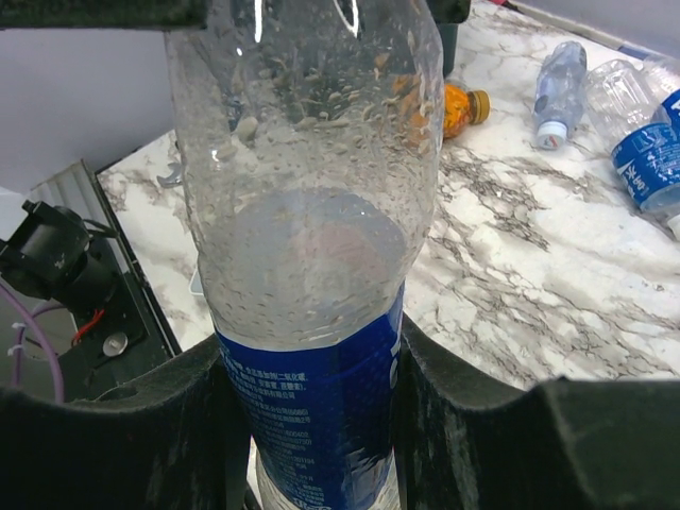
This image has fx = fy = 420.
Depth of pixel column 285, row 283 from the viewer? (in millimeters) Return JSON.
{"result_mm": 90}
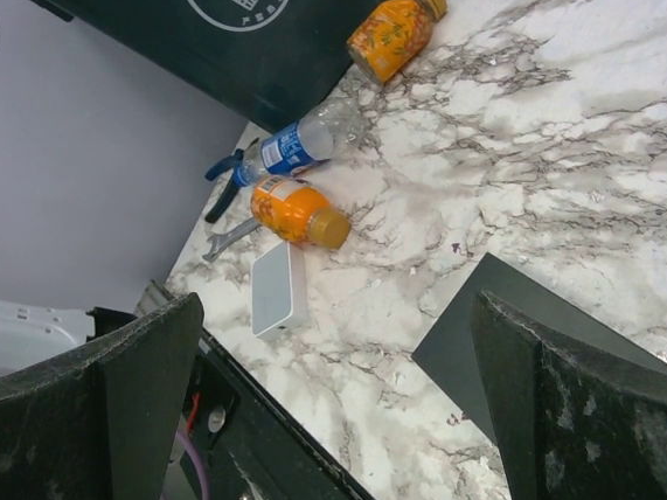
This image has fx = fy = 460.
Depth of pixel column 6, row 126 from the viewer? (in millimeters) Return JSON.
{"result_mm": 647}
